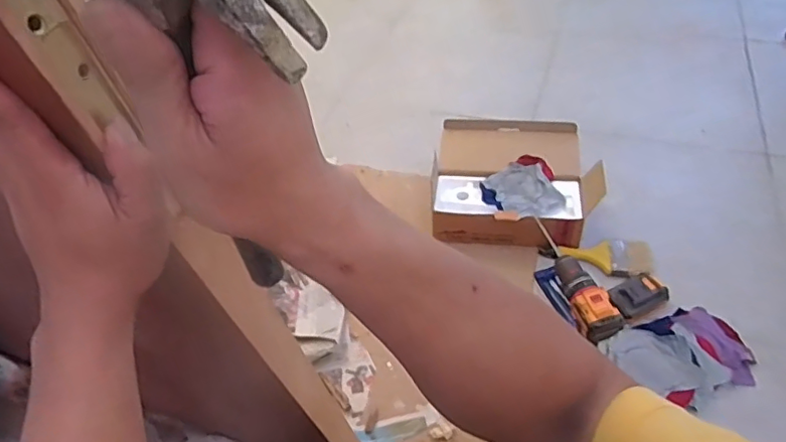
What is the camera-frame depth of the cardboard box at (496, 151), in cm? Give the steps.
Edges: (431, 187), (607, 187)
Physical span across the line of sight ≈ 41.2 cm
Span in the image = 607 − 431 = 176 px
Focal length ≈ 570 px
Distance from the camera = focal length × physical span / span in the image = 570 × 41.2 / 176 = 133.4 cm
